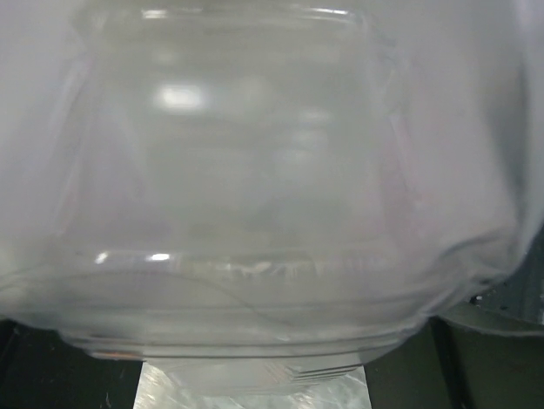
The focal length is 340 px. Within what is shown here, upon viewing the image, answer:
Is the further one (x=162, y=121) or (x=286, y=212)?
(x=162, y=121)

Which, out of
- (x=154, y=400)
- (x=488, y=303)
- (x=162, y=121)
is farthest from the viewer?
(x=162, y=121)

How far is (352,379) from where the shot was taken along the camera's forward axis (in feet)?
0.915

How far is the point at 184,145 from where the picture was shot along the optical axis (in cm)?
35.1

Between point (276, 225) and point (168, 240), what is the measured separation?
0.095m

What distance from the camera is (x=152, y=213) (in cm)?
30.8

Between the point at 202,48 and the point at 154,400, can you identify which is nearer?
the point at 154,400

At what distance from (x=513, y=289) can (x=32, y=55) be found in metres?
0.541

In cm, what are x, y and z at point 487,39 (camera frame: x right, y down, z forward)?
(25.1, -19.1, 39.4)

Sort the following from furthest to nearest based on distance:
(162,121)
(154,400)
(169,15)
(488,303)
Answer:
(169,15) > (162,121) > (488,303) > (154,400)

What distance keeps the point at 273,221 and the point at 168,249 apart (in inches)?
3.74

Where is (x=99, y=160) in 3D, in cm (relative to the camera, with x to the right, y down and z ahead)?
(-17.2, -4.4, 33.7)

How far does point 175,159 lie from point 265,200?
0.102m

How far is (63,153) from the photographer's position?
1.100 ft

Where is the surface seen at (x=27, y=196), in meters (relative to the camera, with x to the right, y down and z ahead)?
(-0.224, -0.007, 0.307)

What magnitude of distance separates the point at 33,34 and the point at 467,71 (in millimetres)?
484

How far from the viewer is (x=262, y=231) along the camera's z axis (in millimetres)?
304

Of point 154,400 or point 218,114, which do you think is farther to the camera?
point 218,114

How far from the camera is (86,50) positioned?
14.90 inches

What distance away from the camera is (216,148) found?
1.151ft

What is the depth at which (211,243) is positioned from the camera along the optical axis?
0.289 metres

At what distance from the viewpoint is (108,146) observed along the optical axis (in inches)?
13.58

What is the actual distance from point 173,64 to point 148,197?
0.165 meters
